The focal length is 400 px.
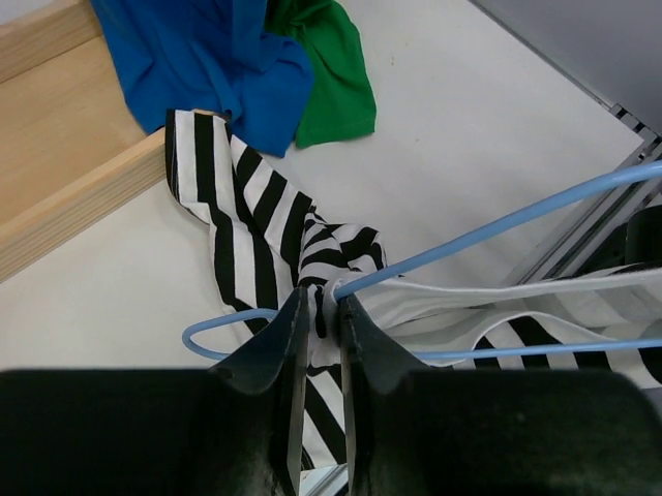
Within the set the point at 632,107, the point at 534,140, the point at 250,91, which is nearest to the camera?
the point at 250,91

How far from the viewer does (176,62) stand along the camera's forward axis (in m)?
0.458

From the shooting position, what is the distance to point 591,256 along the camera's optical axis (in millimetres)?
453

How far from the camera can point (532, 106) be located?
528mm

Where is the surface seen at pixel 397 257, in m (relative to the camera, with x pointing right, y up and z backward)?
(0.070, -0.006, -0.433)

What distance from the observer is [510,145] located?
502 mm

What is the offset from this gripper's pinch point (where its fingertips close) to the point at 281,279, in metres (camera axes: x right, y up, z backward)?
(-0.047, -0.007, -0.237)

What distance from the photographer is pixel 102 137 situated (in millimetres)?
451

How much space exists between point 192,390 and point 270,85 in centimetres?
43.9

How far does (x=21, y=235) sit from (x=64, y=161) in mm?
111

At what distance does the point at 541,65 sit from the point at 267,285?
494mm

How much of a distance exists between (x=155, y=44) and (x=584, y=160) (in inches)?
21.29

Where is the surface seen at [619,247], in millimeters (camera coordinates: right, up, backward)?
(322, 5, -448)

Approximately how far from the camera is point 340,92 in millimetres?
462

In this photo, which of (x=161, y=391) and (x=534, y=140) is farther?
(x=534, y=140)

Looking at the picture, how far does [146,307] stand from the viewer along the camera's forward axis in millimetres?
392

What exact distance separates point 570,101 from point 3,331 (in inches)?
27.86

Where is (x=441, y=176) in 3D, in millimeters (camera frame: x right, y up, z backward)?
(128, 89, -475)

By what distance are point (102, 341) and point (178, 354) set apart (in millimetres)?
73

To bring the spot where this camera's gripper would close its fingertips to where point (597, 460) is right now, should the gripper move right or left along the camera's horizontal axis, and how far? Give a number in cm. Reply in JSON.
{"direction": "right", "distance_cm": 2.2}

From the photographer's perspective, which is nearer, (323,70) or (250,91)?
(250,91)

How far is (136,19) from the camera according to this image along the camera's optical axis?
1.467 feet

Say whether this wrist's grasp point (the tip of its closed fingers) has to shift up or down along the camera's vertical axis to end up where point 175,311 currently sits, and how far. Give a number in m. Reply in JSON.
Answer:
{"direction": "down", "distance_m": 0.039}

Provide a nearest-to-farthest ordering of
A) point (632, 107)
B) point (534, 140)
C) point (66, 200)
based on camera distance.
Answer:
1. point (66, 200)
2. point (534, 140)
3. point (632, 107)

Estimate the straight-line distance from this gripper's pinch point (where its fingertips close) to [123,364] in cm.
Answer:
30.7

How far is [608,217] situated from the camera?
47.8 cm

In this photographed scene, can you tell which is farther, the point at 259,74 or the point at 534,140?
the point at 534,140
